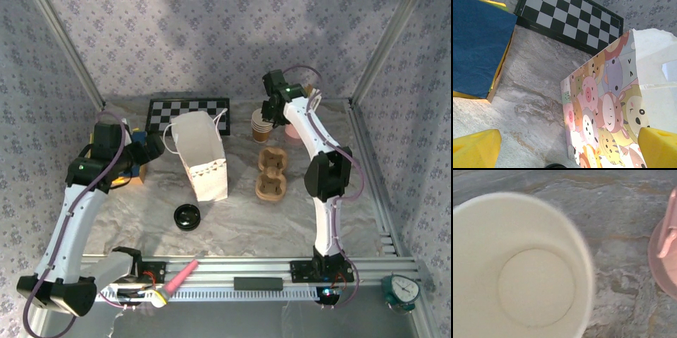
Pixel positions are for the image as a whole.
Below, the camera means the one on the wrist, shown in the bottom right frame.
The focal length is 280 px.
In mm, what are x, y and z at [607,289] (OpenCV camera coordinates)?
(39, 33, 251)

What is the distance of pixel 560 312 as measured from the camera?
239 millimetres

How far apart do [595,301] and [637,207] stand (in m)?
0.095

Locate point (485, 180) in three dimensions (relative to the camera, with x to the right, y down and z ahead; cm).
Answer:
(-7.7, -7.1, 27.7)

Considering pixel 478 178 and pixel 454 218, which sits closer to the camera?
pixel 454 218

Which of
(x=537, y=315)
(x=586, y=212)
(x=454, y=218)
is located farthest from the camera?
(x=586, y=212)

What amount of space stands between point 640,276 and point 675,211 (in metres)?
0.104

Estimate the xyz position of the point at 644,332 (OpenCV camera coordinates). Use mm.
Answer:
(73, 71, 243)

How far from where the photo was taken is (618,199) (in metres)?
0.262

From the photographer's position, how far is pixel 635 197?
26.1 centimetres

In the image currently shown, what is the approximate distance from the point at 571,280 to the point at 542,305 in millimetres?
34

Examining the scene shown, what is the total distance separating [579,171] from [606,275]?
10.1 cm

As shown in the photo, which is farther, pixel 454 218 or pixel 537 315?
pixel 537 315

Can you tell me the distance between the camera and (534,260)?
0.813 ft

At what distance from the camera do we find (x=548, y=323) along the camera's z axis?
0.237m

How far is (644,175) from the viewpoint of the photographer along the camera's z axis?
263 mm

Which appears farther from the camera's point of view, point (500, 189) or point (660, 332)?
point (500, 189)

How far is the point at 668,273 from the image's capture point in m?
0.199

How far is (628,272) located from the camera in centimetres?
25.2

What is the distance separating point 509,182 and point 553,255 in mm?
87

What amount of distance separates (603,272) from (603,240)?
0.097ft

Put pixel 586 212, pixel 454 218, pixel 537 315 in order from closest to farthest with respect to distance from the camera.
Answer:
pixel 454 218 < pixel 537 315 < pixel 586 212

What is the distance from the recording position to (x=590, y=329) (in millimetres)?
249
